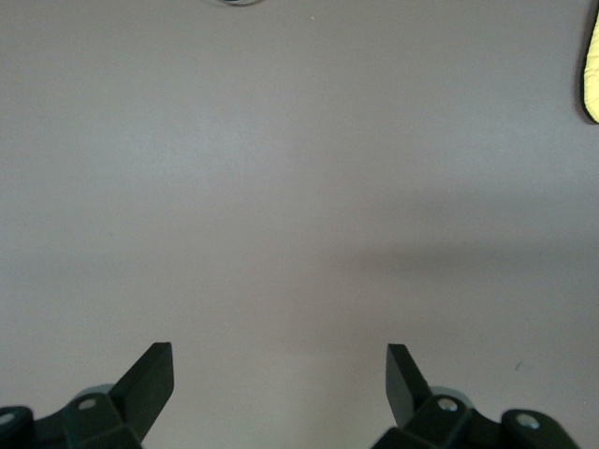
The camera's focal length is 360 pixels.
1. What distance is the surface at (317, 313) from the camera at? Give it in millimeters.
It's 638 millimetres away.
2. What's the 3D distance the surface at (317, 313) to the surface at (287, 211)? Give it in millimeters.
Approximately 187 millimetres.
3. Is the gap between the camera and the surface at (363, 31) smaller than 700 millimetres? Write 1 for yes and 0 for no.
1
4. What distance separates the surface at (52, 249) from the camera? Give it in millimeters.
639 millimetres.
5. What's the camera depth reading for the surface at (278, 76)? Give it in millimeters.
579 millimetres.
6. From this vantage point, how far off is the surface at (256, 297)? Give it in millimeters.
637 millimetres or so.
